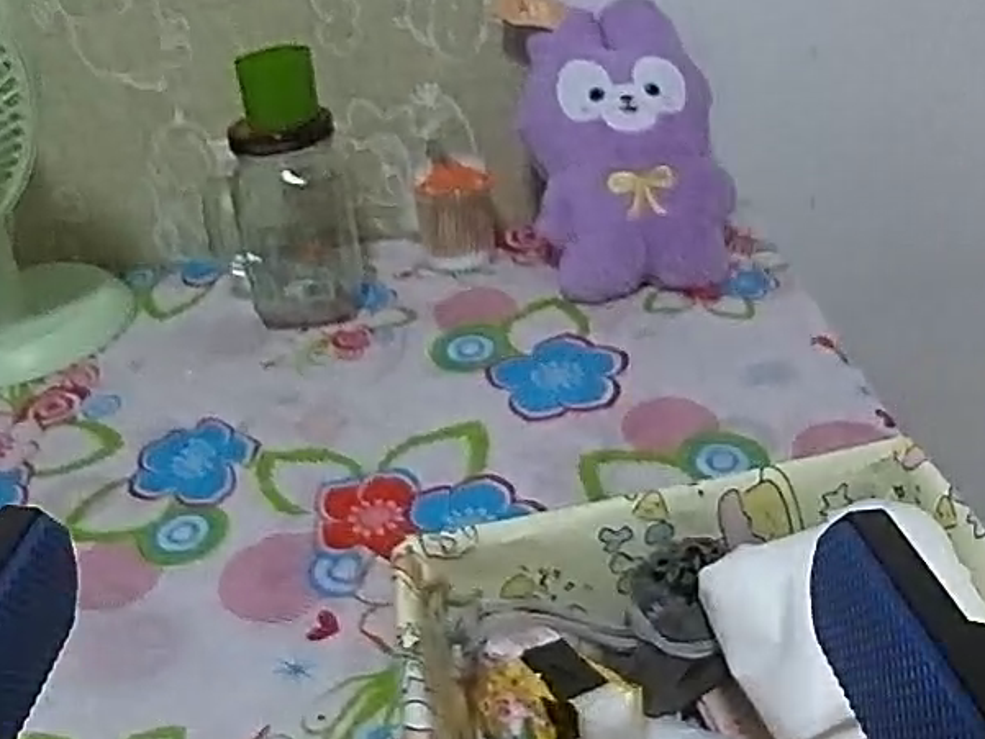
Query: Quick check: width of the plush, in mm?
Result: Somewhere near 121mm.
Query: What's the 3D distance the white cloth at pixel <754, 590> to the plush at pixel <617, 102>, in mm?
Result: About 453mm apart.
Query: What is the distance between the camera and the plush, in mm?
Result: It's 685mm away.
